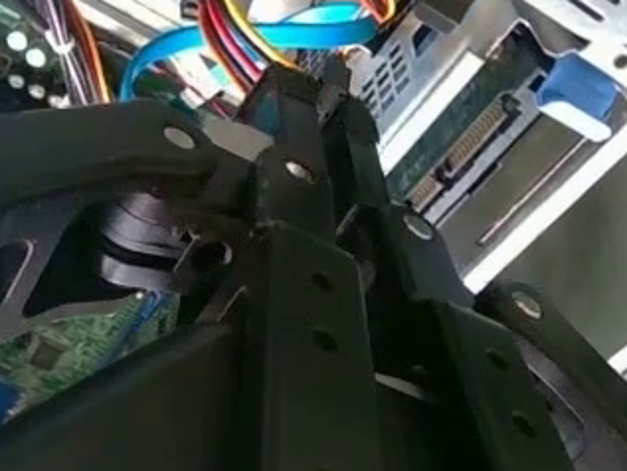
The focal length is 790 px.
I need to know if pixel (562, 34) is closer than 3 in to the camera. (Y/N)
N
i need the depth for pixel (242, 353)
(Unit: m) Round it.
0.08 m
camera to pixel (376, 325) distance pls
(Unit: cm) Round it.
12 cm
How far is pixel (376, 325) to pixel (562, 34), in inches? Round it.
3 in
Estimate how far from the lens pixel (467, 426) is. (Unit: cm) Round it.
9 cm
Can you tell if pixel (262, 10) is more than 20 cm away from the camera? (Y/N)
Y
